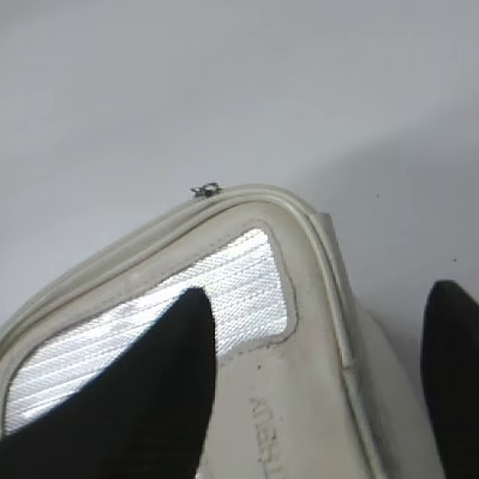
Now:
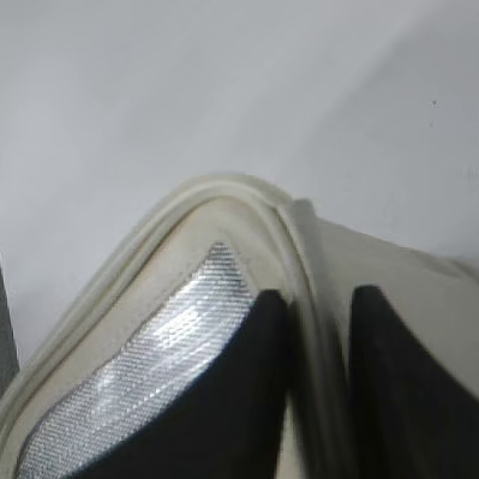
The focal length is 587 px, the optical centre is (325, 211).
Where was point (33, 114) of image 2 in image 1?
[8, 100]
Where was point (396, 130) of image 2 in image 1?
[362, 208]
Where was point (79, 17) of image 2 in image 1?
[91, 37]
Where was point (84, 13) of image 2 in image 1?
[97, 36]
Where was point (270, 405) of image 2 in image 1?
on the gripper
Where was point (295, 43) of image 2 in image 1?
[295, 123]
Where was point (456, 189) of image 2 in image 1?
[398, 261]
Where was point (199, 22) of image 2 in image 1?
[213, 80]
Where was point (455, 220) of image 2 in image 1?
[392, 283]
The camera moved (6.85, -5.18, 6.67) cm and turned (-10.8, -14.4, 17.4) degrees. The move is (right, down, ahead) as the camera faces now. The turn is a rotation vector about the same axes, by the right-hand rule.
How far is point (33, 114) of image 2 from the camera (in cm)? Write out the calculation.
Same point in image 1: (8, 100)
Lens distortion: small
Without the rotation = (8, 100) rotated by (10.8, 14.4, -17.4) degrees = (137, 73)
Parallax in x = 137 - 33 = 104 px
Pixels from centre = 137 - 325 = -188 px
Depth = (focal length * move right - pixels from centre * move ahead) / parallax = (587 * 6.85 - (-188) * 6.67) / 104 = (4020.95 - (-1253.96)) / 104 = 5274.91 / 104 = 50.7 cm
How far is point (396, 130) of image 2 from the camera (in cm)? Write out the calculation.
Same point in image 1: (362, 208)
Lens distortion: small
Without the rotation = (362, 208) rotated by (10.8, 14.4, -17.4) degrees = (496, 59)
Parallax in x = 496 - 396 = 100 px
Pixels from centre = 496 - 325 = 171 px
Depth = (focal length * move right - pixels from centre * move ahead) / parallax = (587 * 6.85 - 171 * 6.67) / 100 = (4020.95 - 1140.57) / 100 = 2880.38 / 100 = 28.8 cm
